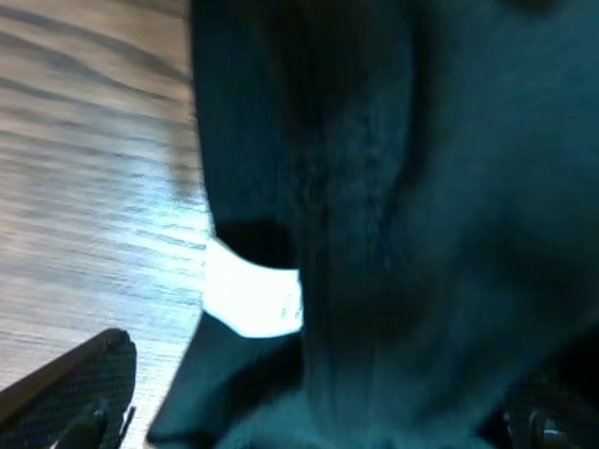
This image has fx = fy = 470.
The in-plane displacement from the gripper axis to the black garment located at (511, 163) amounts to 4 centimeters to the right and 3 centimeters up.
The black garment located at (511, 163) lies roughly 6 centimeters from the fingertips.
